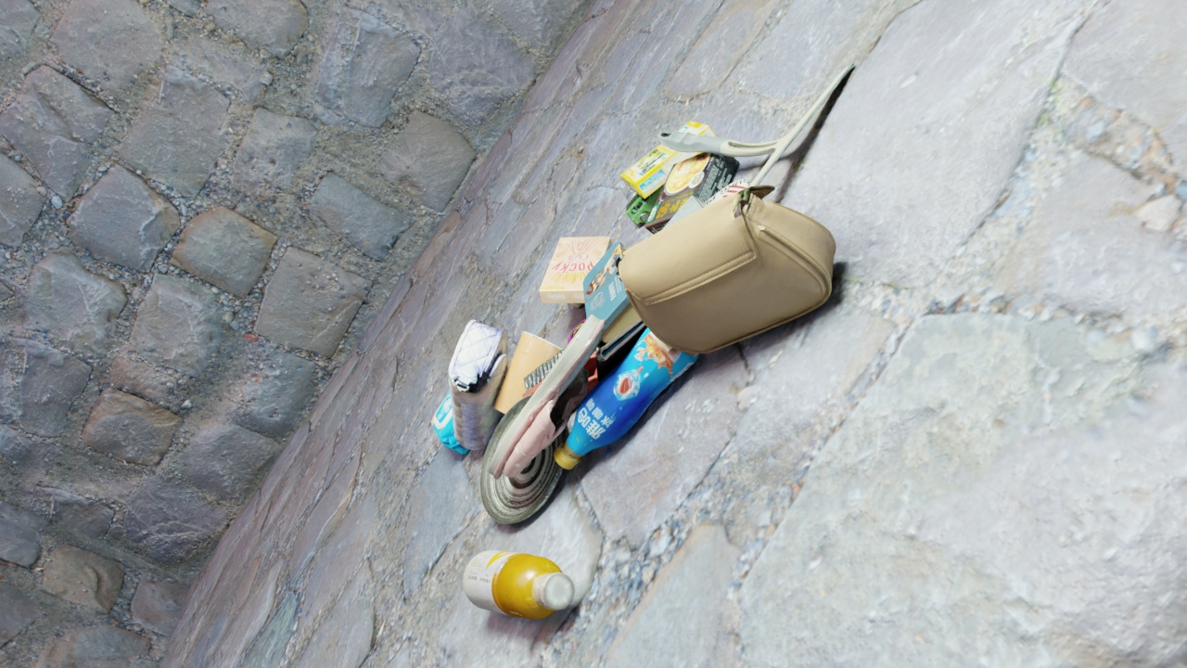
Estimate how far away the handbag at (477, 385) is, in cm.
129.7
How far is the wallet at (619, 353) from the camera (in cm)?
100.1
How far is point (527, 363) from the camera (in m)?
1.222
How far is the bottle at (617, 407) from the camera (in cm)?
97.7
